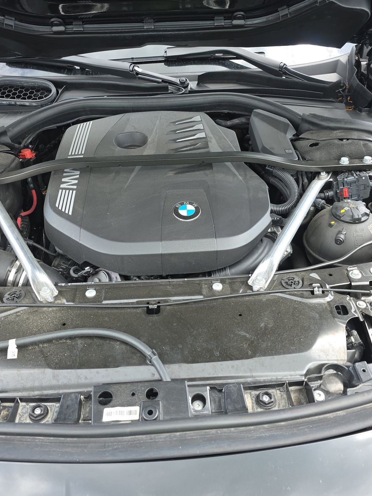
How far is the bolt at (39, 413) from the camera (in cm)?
79.2
